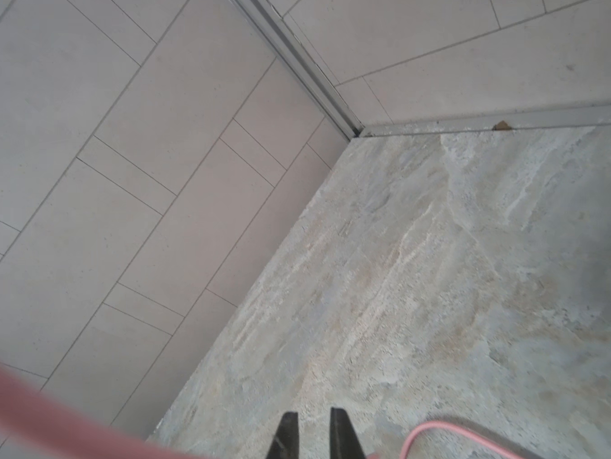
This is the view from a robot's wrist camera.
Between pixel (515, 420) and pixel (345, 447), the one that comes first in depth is pixel (345, 447).
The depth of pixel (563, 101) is 29 cm.
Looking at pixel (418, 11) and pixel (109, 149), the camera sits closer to pixel (418, 11).
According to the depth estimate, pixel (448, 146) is 35 cm from the camera.
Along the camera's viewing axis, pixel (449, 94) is 38 cm out.
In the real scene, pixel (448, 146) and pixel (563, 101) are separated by 10 cm, point to point.
